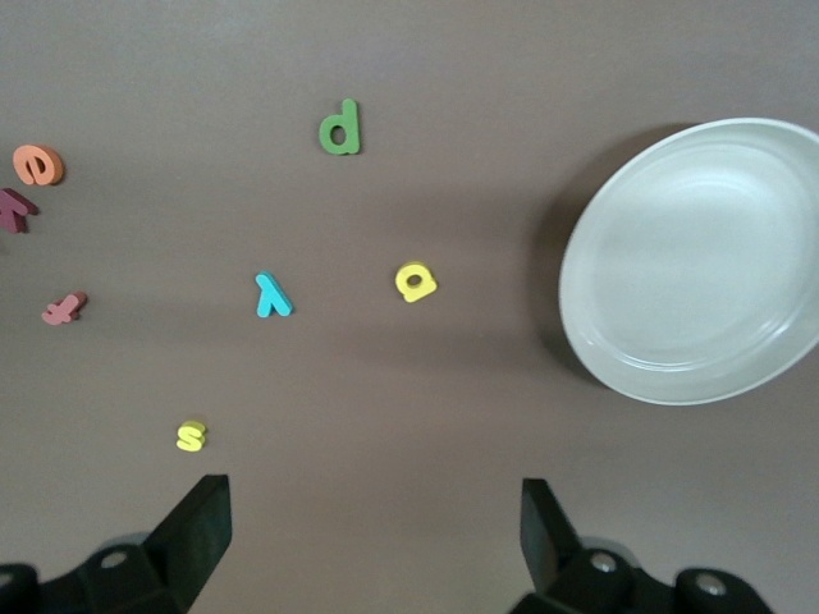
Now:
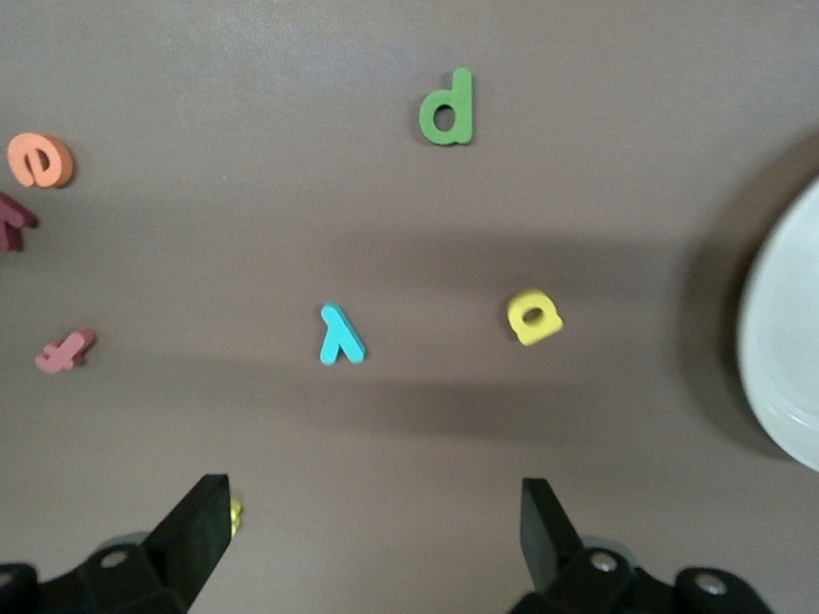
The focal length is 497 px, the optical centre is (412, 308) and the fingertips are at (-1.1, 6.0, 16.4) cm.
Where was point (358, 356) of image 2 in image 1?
[286, 311]
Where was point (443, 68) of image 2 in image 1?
[335, 98]
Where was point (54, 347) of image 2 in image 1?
[55, 305]
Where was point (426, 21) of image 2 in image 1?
[321, 63]
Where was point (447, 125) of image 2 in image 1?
[340, 140]
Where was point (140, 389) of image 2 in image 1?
[122, 338]
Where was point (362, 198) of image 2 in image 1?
[282, 193]
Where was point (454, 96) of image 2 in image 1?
[344, 119]
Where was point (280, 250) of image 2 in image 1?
[223, 231]
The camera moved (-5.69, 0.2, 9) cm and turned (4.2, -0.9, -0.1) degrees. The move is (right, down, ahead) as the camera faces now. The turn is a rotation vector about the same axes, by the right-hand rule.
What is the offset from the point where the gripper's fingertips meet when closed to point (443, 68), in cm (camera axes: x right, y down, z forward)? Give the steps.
Match in image 1: (335, 98)
Lens distortion: small
With the camera's turn undone = (335, 98) rotated by (-4.2, 0.9, 0.1) degrees = (345, 140)
Disparity in x = 345 - 443 = -98 px
Pixels from centre = 345 - 412 = -67 px
Depth = (focal length × move right - pixels from centre × move ahead) / disparity = (497 × (-5.69) - (-67) × 9) / (-98) = (-2827.93 - (-603)) / (-98) = -2224.93 / (-98) = 22.7 cm
Right of the camera = (x - centre x) × depth / focal length = (443 - 412) × 22.7 / 497 = 1.4 cm
Down from the camera = (y - centre y) × depth / focal length = (68 - 308) × 22.7 / 497 = -11.0 cm
From the fingertips = (right, down, depth) - fingertips = (1.4, -11.0, 22.7) - (-1.1, 6.0, 16.4) = (2.5, -17.0, 6.3) cm
If I closed now, would that point be between the fingertips? no
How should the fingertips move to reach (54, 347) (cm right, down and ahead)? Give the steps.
Match in image 1: (55, 305)
Lens distortion: small, but the point shifts too little to triangulate reliably
Depth ≈ 26.7 cm
Right of the camera ≈ -19.5 cm
Down from the camera ≈ 2.1 cm
From the fingertips = (right, down, depth) - fingertips = (-19.5, 2.1, 26.7) - (-1.1, 6.0, 16.4) = (-18.4, -3.9, 10.3) cm
If I closed now, would that point be between the fingertips? no
